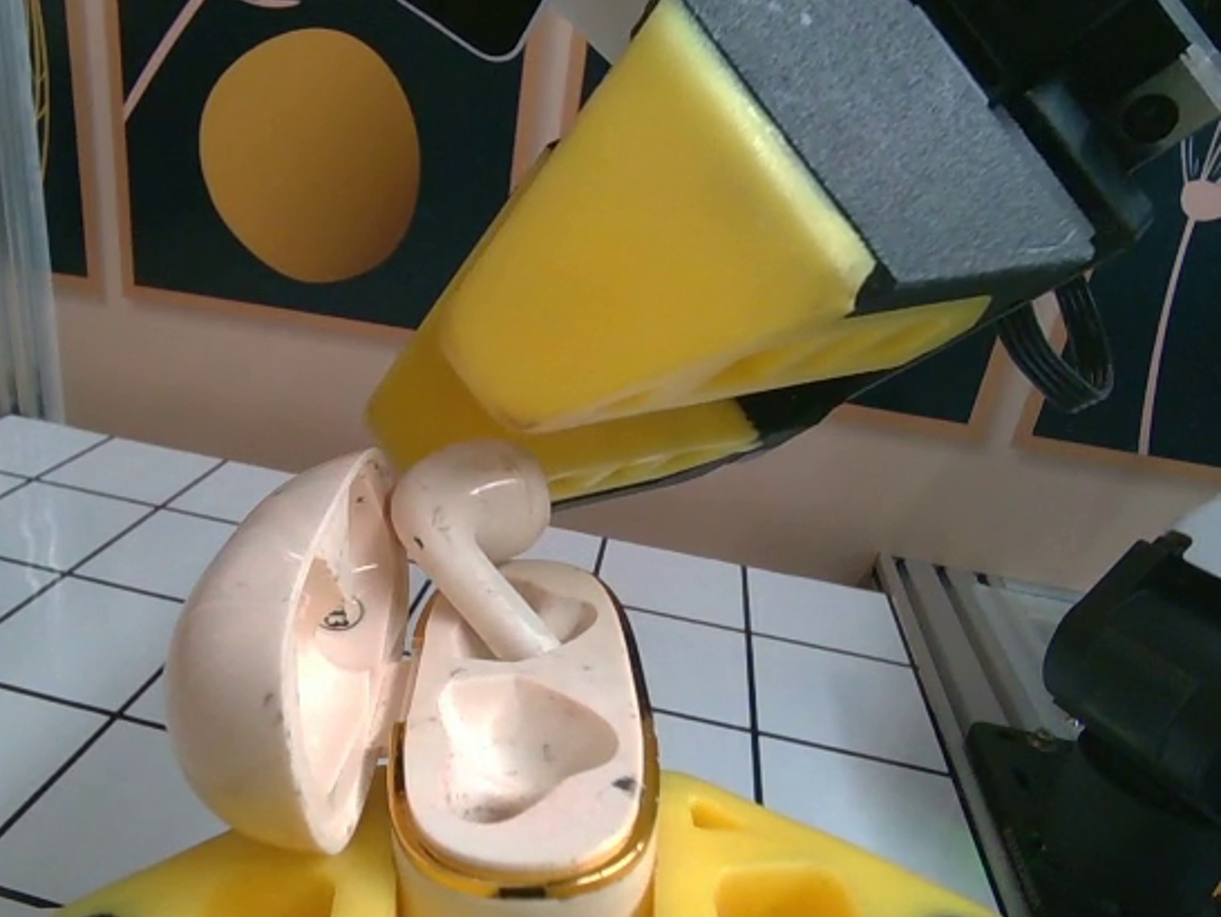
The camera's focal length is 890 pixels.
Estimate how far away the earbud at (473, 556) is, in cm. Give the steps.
Physical size ≈ 2.1 cm
Edges: (466, 444), (478, 636)
Apparent size = √((478 − 466)² + (636 − 444)²) = 192 px
Depth = focal length × physical size / apparent size = 890 × 2.1 / 192 = 9.7 cm
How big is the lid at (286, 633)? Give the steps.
Physical size ≈ 3.2 cm
Edges: (278, 845), (292, 483)
Apparent size = √((292 − 278)² + (845 − 483)²) = 362 px
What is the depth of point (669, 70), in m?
0.079
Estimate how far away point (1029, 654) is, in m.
0.558
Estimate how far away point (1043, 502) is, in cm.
63.4
